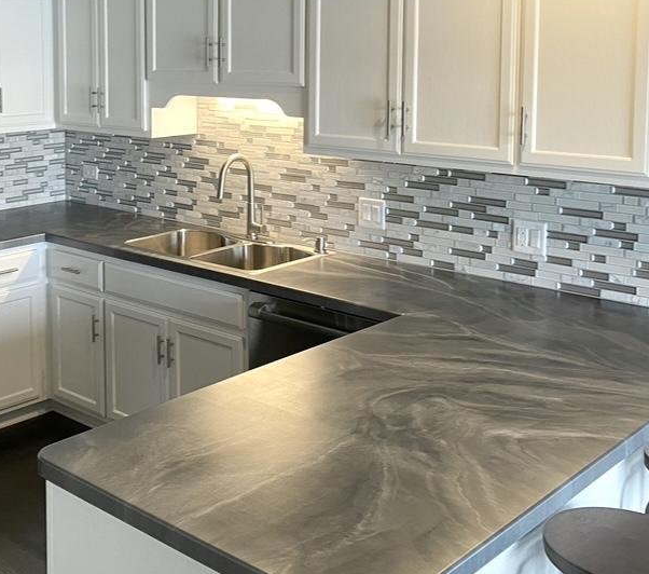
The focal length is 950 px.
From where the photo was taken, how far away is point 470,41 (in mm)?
2997

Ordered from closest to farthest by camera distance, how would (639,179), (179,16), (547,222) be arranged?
1. (639,179)
2. (547,222)
3. (179,16)

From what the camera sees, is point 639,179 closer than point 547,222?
Yes

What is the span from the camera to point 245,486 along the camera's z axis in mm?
1799

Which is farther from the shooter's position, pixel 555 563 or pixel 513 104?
pixel 513 104

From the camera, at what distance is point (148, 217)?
4654mm

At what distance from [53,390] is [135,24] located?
173 centimetres

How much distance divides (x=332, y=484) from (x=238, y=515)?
208mm

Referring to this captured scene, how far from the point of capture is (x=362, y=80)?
10.8ft

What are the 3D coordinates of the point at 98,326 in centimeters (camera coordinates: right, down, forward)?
(-99, 17, 418)

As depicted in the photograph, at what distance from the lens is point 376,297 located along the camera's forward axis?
3221mm

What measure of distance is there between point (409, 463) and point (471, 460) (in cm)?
13

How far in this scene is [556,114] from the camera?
112 inches

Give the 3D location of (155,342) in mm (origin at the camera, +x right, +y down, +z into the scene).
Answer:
(-696, 229, 3931)

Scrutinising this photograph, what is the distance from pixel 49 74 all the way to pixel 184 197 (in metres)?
0.91

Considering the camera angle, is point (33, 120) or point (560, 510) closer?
point (560, 510)

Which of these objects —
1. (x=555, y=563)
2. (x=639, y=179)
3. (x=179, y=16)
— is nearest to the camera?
(x=555, y=563)

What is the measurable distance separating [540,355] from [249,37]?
69.1 inches

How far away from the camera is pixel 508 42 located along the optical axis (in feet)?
9.53

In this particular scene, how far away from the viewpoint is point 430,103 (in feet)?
10.3

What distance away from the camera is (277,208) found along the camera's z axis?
409cm

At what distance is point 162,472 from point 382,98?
1797mm

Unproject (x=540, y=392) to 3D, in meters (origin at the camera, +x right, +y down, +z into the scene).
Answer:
(0.53, 0.26, 2.34)
